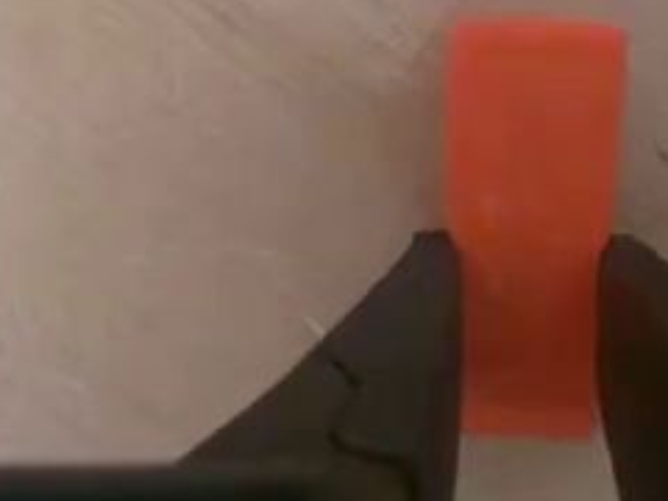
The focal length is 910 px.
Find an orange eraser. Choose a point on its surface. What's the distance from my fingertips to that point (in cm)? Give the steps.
Where the fingertips would meet: pixel (540, 285), depth ≈ 10.9 cm
Orange eraser: pixel (533, 109), depth ≈ 9.5 cm
Ahead = object depth - fingertip depth = 9.5 - 10.9 = -1.4 cm
Right of the fingertips ≈ -0.2 cm
Down from the fingertips ≈ -2.1 cm
Total distance = sqrt(ahead^2 + right^2 + down^2) = sqrt((-1.4)^2 + (-0.2)^2 + (-2.1)^2) = 2.5 cm
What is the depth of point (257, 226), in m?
0.100
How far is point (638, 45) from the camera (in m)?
0.099
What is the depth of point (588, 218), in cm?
9.6
